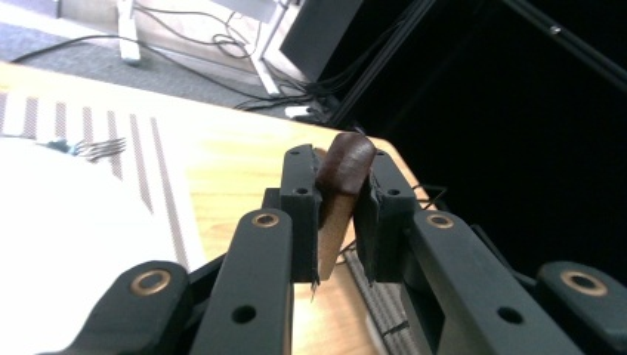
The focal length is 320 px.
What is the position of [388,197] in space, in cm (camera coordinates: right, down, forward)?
(1.9, 0.5, 8.1)

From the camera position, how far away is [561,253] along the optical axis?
3.479 ft

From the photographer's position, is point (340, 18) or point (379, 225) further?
point (340, 18)

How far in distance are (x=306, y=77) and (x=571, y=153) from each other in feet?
4.67

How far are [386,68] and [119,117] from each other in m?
1.41

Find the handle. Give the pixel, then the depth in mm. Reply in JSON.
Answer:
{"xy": [345, 159], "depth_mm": 89}

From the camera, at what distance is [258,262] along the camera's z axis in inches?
2.44

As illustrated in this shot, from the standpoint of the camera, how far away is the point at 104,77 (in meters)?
1.28

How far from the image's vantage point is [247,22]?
7.752 ft

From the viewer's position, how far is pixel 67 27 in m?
1.33

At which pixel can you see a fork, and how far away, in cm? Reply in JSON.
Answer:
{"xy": [89, 148], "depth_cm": 32.0}

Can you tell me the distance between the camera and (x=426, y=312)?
0.237ft

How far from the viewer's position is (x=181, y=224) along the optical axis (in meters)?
0.32

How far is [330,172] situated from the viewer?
3.49 inches

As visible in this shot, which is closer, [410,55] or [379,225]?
[379,225]

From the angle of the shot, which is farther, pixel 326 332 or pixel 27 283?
pixel 326 332

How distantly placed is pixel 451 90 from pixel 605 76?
0.51m

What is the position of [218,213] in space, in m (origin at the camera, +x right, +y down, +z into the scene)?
(-0.104, 0.041, 0.355)

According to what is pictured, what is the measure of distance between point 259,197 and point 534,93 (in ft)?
3.76
